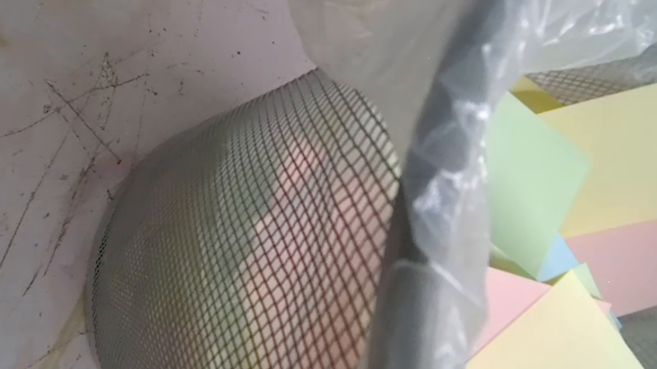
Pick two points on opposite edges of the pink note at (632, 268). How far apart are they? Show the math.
Real size ≈ 3.6 cm
Edge pixels: (621, 227), (644, 308)
Apparent size = √((644 - 621)² + (308 - 227)²) = 84 px
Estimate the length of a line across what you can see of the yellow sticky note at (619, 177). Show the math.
Real size ≈ 5.2 cm
Edge pixels: (603, 96), (629, 223)
Apparent size = √((629 - 603)² + (223 - 96)²) = 130 px
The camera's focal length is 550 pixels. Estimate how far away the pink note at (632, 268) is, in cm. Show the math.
Distance = focal length × real size / apparent size = 550 × 3.6 / 84 = 23.6 cm
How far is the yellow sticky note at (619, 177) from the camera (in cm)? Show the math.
Distance = focal length × real size / apparent size = 550 × 5.2 / 130 = 22.0 cm
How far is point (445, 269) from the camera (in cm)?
8.0
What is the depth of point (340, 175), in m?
0.138
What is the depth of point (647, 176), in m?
0.219
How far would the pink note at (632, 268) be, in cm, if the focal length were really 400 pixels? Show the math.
Distance = focal length × real size / apparent size = 400 × 3.6 / 84 = 17.1 cm
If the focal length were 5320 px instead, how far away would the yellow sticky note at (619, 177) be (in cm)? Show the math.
Distance = focal length × real size / apparent size = 5320 × 5.2 / 130 = 212.8 cm
